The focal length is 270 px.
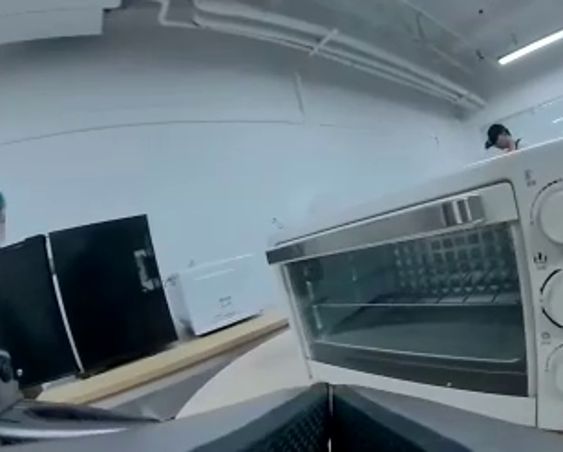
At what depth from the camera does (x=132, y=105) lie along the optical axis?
215.7 centimetres

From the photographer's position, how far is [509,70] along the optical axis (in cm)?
385.3

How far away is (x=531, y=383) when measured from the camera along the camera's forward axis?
15.9cm

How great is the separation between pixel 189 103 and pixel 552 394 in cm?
276.8

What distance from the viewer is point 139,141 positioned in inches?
83.72

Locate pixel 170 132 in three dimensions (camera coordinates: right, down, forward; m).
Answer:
(-0.932, -0.776, 2.255)

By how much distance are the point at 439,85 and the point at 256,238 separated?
13.341 ft

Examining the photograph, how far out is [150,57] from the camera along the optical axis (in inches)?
90.61

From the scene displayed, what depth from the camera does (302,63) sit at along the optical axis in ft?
10.180

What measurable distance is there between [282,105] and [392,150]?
1.652 m

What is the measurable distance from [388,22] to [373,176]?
8.170ft

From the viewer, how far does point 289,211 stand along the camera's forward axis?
260.1cm

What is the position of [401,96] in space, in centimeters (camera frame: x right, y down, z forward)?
(183.4, -210.5, 394.2)

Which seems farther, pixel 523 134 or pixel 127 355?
pixel 523 134

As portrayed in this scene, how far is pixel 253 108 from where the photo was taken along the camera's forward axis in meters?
2.670

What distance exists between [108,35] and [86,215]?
1.679 meters

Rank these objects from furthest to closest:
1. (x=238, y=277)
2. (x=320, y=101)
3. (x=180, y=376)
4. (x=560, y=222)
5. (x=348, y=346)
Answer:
1. (x=320, y=101)
2. (x=238, y=277)
3. (x=180, y=376)
4. (x=348, y=346)
5. (x=560, y=222)

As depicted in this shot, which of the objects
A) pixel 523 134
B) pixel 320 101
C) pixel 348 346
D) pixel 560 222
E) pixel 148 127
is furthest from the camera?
pixel 523 134

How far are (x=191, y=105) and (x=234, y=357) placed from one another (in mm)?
2209

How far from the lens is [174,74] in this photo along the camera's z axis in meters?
2.375

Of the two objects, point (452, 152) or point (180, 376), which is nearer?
point (180, 376)

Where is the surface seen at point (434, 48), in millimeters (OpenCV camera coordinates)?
(2480, -3113, 3876)

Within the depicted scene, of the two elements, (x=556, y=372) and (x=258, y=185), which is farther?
(x=258, y=185)
